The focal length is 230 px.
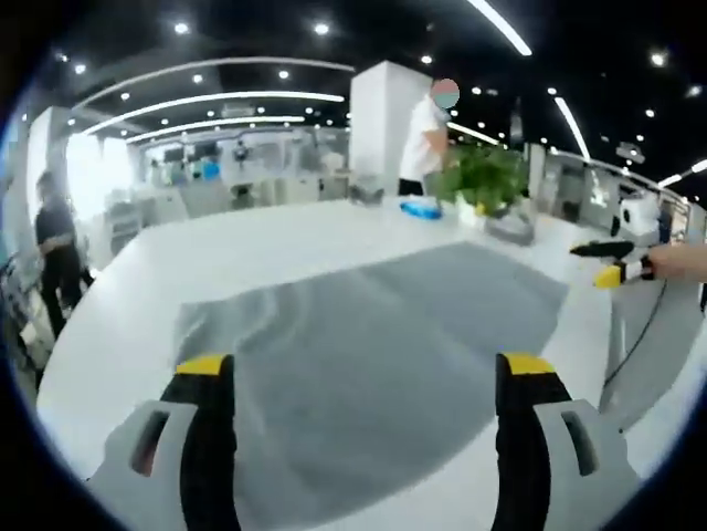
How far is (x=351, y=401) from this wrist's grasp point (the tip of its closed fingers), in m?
0.036

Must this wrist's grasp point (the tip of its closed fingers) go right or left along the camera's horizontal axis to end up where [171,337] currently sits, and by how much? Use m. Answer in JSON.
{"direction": "left", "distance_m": 0.147}

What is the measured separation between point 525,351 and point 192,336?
24.0 centimetres

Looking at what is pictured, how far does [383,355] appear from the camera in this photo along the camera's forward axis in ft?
0.431

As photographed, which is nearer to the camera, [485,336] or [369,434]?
[369,434]

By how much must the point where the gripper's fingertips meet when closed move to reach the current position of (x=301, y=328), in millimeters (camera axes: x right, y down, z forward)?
(-35, -7, 14)

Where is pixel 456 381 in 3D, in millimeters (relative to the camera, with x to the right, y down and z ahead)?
(59, 77, 124)

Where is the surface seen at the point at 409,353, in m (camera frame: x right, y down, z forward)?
(0.028, 0.058, 0.131)

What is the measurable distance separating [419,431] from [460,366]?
0.162ft

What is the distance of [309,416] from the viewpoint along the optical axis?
11.8 centimetres

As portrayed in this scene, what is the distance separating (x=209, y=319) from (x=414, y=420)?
153mm

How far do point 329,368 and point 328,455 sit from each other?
6.2cm

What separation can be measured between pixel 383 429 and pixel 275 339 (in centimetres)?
8.8

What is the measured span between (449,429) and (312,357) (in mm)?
100

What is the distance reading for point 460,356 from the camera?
129 millimetres

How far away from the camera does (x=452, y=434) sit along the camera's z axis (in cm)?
11.1

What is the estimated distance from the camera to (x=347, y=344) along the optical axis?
0.439 ft

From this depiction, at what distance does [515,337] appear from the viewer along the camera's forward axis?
13.3 cm

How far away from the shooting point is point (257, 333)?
136 millimetres

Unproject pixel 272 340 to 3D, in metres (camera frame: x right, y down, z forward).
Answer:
(-0.057, 0.052, 0.134)

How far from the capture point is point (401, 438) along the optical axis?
112 millimetres

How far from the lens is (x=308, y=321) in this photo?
14.0 centimetres
